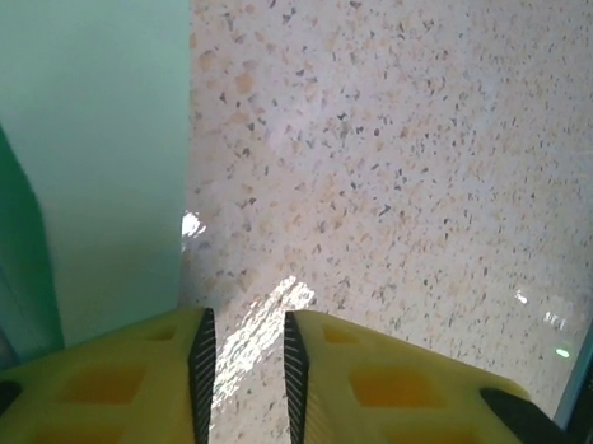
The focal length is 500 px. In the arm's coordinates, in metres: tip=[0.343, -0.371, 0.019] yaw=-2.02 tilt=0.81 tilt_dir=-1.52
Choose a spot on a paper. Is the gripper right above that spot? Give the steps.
Paper: at (76, 62)
Going straight down, the gripper lands at: (217, 316)
Offset right in the picture ≈ -0.028 m
Offset up in the picture ≈ 0.050 m
Picture right, in the arm's axes = (cos(yaw), sin(yaw)) = (cos(-2.02), sin(-2.02)) = (-0.434, -0.901)
Picture up, in the arm's axes = (-sin(yaw), cos(yaw)) = (0.901, -0.434)
Move = offset right × picture right + offset up × picture up = -0.028 × (-0.434, -0.901) + 0.050 × (0.901, -0.434) = (0.057, 0.004) m
New position = tip + move = (0.343, -0.371) + (0.057, 0.004) = (0.400, -0.367) m
Distance to move = √(0.057² + 0.004²) = 0.057 m
Lined up (within 0.02 m)? 0.057 ≥ 0.02, so no
